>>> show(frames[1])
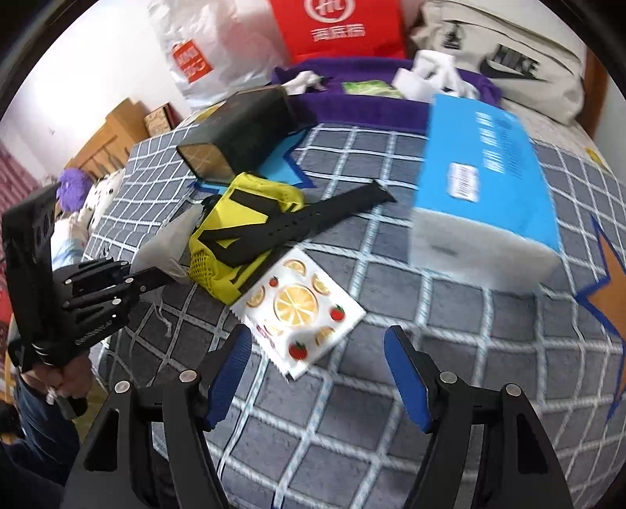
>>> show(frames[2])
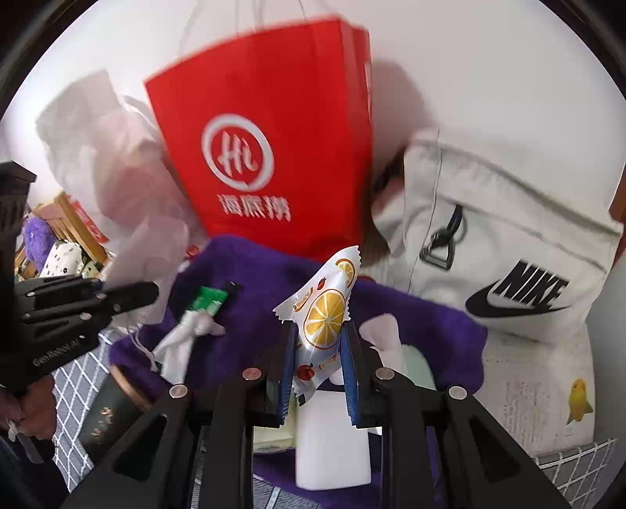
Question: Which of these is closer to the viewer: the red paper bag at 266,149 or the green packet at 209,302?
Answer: red paper bag

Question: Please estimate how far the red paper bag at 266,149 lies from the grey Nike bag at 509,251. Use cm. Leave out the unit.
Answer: 24.1

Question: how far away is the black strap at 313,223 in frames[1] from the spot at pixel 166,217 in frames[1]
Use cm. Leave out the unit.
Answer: 18.5

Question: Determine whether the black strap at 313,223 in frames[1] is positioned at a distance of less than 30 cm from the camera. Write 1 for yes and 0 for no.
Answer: 1

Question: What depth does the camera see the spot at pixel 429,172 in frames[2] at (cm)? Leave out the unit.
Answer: 19.5

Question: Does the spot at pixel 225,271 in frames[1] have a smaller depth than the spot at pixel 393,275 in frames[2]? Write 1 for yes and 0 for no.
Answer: 1

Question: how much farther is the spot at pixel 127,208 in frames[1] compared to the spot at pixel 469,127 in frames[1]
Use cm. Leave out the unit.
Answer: 17.2

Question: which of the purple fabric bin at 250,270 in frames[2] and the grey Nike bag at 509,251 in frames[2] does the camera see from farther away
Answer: purple fabric bin

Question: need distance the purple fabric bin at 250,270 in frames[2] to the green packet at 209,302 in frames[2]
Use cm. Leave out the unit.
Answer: 6.7

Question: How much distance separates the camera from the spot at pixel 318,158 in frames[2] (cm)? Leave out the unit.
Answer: 19.4

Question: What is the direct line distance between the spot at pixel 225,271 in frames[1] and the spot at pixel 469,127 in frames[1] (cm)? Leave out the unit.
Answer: 20.1

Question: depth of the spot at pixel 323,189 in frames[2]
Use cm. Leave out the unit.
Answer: 21.7

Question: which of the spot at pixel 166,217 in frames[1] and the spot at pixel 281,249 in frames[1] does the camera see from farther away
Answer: spot at pixel 166,217 in frames[1]

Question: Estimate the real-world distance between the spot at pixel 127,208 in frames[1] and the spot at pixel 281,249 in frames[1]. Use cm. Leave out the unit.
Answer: 32.0

